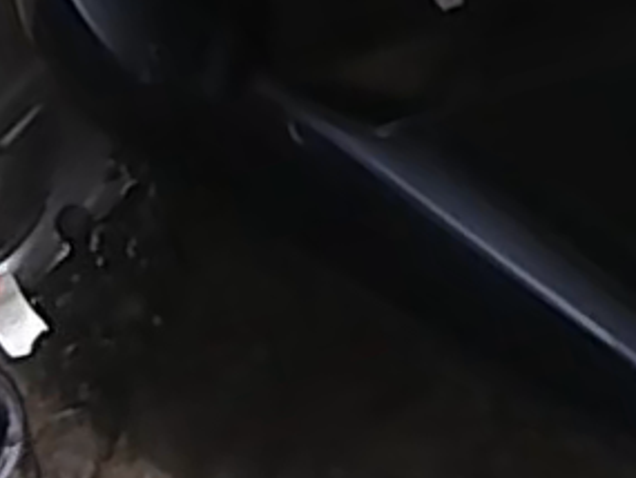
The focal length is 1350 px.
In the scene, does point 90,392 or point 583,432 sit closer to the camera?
point 583,432

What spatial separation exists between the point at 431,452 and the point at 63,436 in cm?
26.9

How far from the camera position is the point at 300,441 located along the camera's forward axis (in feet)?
3.156

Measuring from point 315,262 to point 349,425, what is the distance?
0.441ft

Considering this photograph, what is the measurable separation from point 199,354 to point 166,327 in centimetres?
3.5

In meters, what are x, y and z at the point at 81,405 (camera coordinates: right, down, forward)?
(-0.172, 0.122, 1.000)

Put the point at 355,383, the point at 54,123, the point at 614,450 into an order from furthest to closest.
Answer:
the point at 54,123 → the point at 355,383 → the point at 614,450

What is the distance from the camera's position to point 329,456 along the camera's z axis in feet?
3.115

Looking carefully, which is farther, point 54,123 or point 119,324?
point 54,123

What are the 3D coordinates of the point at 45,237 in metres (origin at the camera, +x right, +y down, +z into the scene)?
(-0.215, 0.000, 1.093)

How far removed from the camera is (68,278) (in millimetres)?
1059

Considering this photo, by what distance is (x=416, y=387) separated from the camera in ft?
3.142

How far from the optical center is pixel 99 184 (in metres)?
1.092

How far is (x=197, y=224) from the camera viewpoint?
3.476ft

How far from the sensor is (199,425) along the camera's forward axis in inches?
38.75

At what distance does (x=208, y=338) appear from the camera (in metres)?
1.015

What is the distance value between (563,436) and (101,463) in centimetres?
33.1

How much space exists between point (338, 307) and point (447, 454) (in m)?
0.146

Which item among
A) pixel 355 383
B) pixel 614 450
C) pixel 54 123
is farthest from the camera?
pixel 54 123

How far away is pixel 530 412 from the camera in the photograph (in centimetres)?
91.8

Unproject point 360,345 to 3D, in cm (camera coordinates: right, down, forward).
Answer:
(3.1, 7.8, 98.5)

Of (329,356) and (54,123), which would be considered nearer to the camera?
(329,356)

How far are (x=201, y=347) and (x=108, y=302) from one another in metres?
0.086
